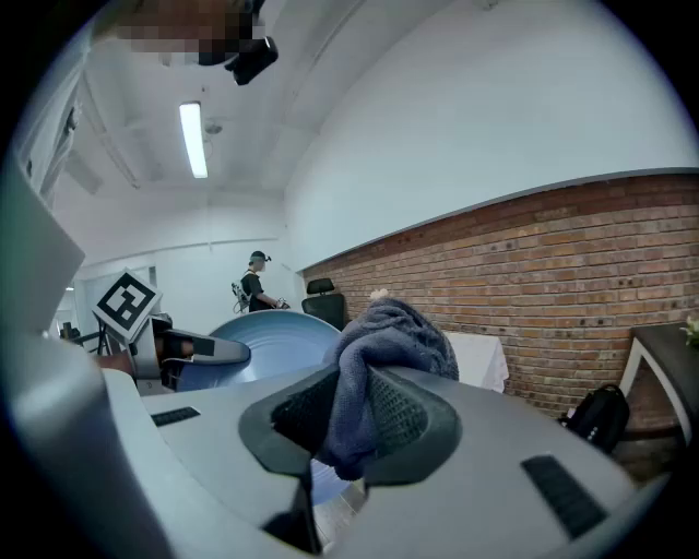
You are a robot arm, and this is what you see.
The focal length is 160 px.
the spot at pixel x=346, y=224 camera range (feet): 5.3
sensor-to-spot at pixel x=295, y=253 distance (feet): 9.9
cloth pixel: x=388, y=351
